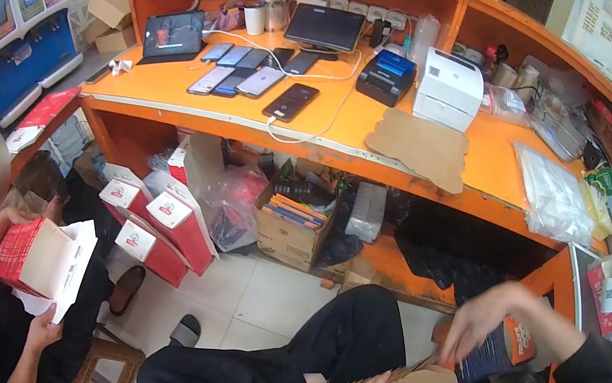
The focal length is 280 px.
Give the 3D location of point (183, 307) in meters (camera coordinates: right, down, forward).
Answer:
(-0.584, 0.545, 1.155)

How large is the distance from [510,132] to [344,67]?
0.631m

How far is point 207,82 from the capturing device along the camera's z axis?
0.750m

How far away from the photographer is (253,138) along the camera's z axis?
0.702 m

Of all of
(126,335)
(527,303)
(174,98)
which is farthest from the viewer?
(126,335)

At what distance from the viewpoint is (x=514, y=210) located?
553 millimetres

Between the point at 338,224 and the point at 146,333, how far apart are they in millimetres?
1066

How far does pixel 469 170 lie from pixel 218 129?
2.142ft

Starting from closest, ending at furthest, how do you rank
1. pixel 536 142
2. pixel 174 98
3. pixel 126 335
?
pixel 174 98, pixel 536 142, pixel 126 335

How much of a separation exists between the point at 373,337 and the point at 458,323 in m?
0.170

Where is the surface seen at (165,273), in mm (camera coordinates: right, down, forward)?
(-659, 379, 1153)

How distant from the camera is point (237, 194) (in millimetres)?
1141

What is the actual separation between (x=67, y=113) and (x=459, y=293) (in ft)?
6.235

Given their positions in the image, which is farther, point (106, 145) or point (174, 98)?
point (106, 145)

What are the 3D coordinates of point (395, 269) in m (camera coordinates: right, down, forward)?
(0.413, 0.351, 1.198)

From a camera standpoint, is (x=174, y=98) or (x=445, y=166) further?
(x=174, y=98)

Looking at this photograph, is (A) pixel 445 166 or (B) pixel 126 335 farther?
(B) pixel 126 335

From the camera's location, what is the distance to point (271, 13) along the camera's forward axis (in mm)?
1025

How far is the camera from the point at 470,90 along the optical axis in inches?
23.52

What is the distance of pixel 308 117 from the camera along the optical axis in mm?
659

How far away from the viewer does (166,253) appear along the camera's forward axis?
1179mm

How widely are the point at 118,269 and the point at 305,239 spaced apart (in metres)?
1.108

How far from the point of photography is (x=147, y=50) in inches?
36.40
